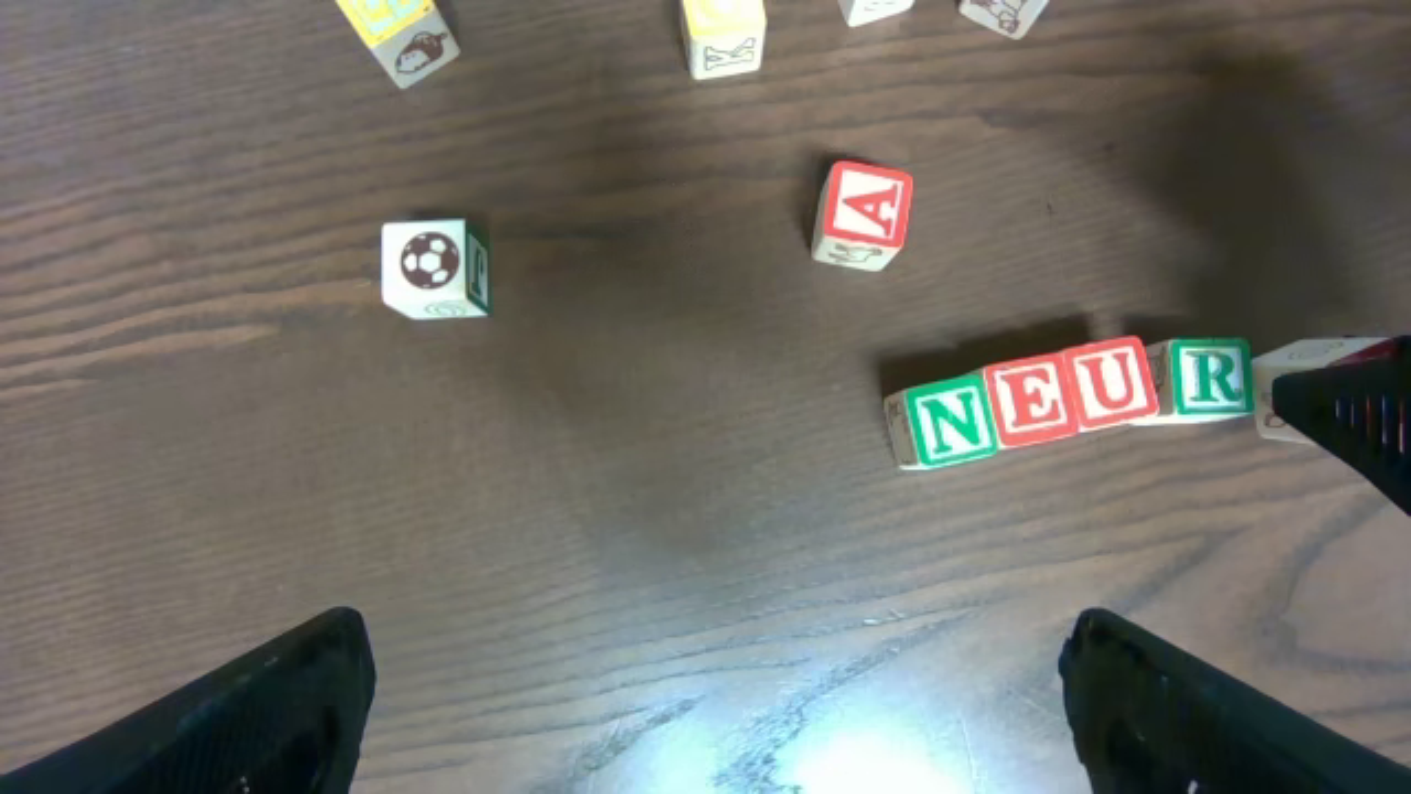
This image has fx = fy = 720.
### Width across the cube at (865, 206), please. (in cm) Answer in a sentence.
The physical width of the cube at (865, 206) comes out to 3.3 centimeters.

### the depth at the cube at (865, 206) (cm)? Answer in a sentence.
Judging by eye, the cube at (865, 206) is 26.0 centimeters from the camera.

